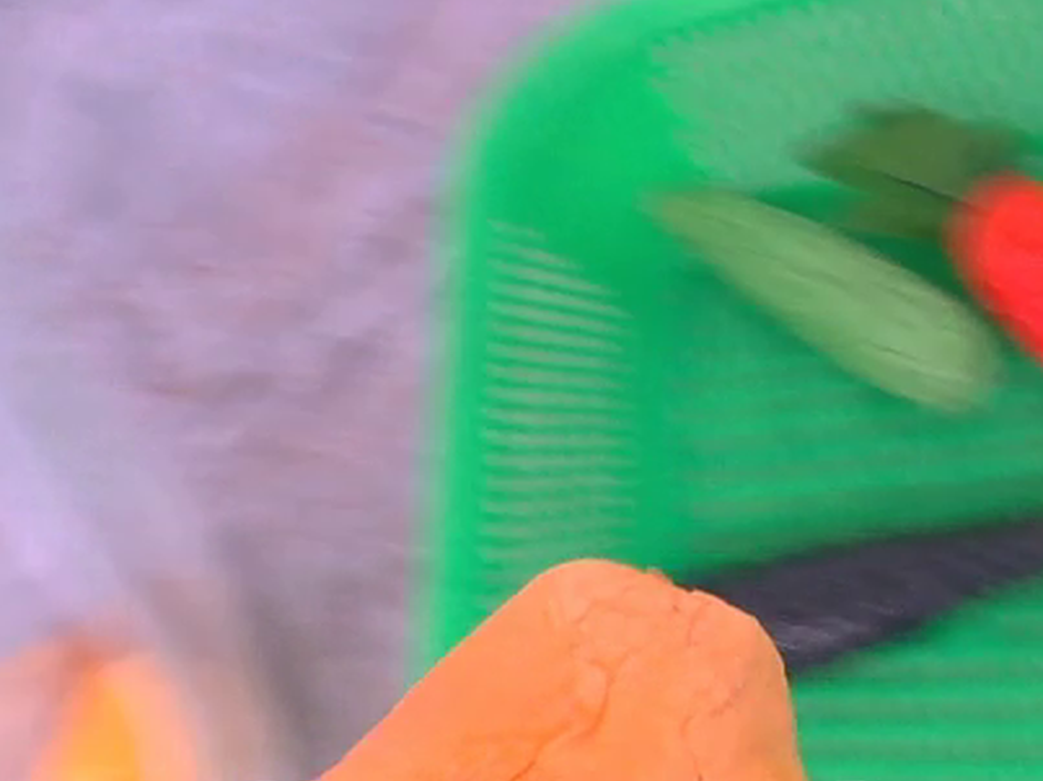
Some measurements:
1. If the camera were pointing due south, would the dark vegetable seen at (829, 601) be east or west of the carrot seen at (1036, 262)?
East
2. If the dark vegetable seen at (829, 601) is going to bump into the carrot by moving sideways, it has to move which way in the picture, left or right?
Right
